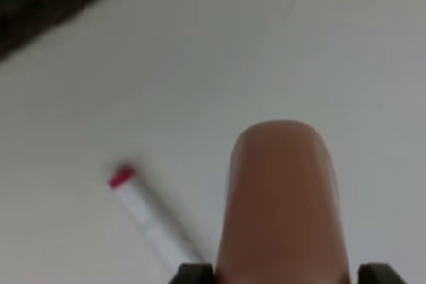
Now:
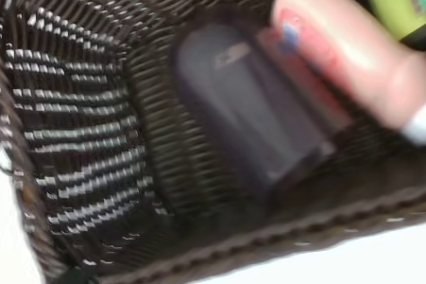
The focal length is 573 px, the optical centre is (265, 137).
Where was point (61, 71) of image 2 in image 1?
out of view
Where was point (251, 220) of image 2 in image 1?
out of view
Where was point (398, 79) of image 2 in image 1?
out of view
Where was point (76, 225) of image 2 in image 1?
out of view
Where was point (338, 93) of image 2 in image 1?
out of view
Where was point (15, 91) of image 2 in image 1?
out of view
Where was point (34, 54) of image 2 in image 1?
out of view
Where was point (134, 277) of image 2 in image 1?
out of view
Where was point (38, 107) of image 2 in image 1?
out of view
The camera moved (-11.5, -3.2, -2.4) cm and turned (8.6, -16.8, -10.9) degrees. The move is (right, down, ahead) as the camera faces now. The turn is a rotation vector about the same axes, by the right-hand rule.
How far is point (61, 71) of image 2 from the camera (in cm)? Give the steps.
In image 1: out of view, so can't triangulate
Depth by eye ≈ 35.2 cm
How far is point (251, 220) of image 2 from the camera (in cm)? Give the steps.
In image 1: out of view, so can't triangulate
Depth by eye ≈ 30.7 cm
